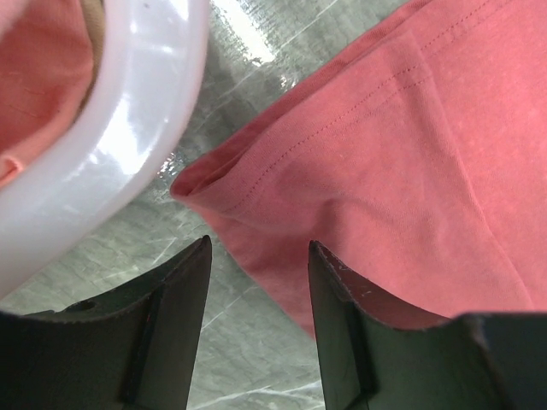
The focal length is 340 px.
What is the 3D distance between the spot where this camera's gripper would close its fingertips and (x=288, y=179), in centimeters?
3.5

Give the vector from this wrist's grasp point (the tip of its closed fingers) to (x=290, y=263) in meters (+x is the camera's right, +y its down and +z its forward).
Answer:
(0.015, 0.012, 0.026)

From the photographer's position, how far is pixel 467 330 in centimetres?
3.4

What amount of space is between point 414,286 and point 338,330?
0.123 metres

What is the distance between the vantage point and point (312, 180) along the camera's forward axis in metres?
0.160

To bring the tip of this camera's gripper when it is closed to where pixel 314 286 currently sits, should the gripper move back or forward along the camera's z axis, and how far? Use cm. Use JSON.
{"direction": "back", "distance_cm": 2.1}

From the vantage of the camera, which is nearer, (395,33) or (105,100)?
(105,100)

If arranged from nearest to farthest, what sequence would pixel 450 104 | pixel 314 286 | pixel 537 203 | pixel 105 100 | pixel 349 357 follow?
1. pixel 105 100
2. pixel 349 357
3. pixel 314 286
4. pixel 450 104
5. pixel 537 203

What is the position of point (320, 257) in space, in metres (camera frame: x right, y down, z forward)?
(0.017, 0.018, 0.120)

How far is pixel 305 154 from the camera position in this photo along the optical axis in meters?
0.156

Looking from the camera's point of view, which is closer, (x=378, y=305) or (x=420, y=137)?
(x=378, y=305)

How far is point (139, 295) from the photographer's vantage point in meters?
0.082

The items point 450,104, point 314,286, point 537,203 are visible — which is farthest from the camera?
point 537,203

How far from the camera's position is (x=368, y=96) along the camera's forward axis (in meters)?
0.151

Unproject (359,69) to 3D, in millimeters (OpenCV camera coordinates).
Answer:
(39, -61, 147)

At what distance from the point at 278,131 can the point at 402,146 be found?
6.1cm

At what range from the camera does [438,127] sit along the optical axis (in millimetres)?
158

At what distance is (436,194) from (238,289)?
0.114 m

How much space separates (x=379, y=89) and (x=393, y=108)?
11 millimetres

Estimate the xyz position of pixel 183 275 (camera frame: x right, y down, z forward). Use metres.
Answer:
(-0.028, 0.021, 0.104)

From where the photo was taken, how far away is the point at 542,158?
0.553ft

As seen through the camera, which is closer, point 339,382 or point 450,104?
point 339,382

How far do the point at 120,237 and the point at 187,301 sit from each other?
0.251 feet

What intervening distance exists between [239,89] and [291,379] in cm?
17.1

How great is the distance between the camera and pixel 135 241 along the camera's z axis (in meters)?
0.168

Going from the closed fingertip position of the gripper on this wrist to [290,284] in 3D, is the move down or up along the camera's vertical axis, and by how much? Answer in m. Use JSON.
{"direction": "down", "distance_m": 0.024}

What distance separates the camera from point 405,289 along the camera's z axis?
0.617ft
